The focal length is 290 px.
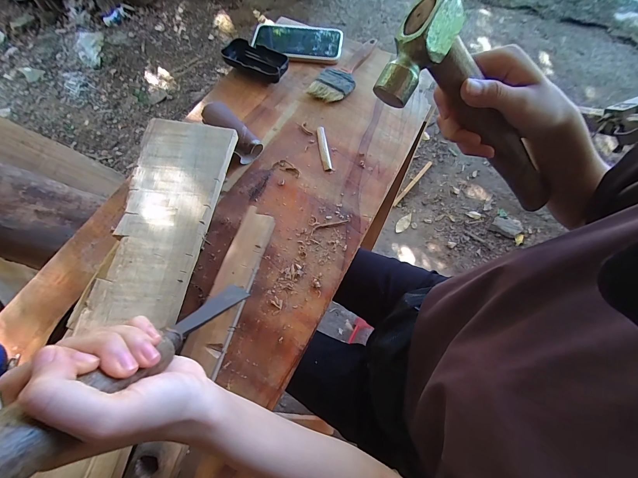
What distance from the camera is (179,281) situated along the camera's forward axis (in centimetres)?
29.8

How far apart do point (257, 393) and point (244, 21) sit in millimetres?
2112

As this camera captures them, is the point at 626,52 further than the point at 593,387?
Yes

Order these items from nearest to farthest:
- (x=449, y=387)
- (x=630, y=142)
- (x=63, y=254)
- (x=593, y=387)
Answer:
(x=593, y=387) → (x=449, y=387) → (x=63, y=254) → (x=630, y=142)

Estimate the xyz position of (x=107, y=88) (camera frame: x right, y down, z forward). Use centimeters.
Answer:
(-130.0, -92.6, 179.9)

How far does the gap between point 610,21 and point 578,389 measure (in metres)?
2.220

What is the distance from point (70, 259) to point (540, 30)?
2213 millimetres

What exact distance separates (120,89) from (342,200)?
204.7cm

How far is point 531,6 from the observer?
1.579m

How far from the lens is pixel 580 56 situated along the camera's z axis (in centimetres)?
147.2

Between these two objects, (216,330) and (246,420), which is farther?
(216,330)

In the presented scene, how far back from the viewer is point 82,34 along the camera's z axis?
1.971m

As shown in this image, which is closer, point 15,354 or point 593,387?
point 593,387

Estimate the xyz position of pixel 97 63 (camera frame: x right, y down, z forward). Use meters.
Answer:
(-1.407, -1.116, 1.862)

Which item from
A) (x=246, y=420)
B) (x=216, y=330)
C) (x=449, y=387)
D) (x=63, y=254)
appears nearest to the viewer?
(x=246, y=420)

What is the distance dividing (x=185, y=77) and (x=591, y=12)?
2.257m

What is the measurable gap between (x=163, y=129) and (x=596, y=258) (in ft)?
1.477

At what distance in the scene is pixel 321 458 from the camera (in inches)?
10.22

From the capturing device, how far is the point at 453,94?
24.2 centimetres

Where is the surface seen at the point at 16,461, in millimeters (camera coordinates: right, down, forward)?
(-129, 95, 125)

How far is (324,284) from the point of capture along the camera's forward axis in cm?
34.8

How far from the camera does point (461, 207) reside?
1.362 meters

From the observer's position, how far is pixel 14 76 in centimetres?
193.4
